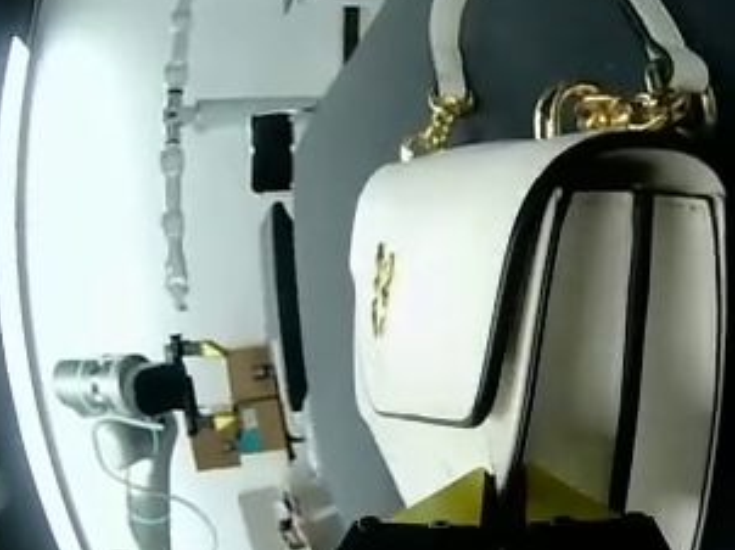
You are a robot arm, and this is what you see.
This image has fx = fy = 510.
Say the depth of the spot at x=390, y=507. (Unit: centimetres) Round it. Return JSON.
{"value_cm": 49}
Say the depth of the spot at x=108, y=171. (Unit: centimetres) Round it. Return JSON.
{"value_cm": 294}
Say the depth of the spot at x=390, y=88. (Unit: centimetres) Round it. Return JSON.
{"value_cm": 38}
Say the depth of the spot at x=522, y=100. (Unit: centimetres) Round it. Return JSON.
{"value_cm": 21}
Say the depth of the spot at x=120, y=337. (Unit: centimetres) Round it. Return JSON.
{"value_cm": 297}
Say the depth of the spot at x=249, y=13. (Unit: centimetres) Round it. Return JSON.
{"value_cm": 323}
